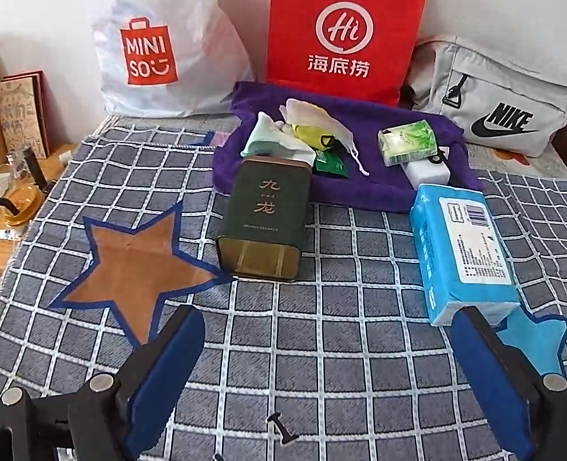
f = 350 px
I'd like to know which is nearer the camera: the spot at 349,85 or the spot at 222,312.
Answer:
the spot at 222,312
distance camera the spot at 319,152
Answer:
0.451 m
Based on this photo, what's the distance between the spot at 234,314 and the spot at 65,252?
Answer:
0.212 m
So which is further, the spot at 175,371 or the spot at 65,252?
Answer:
the spot at 65,252
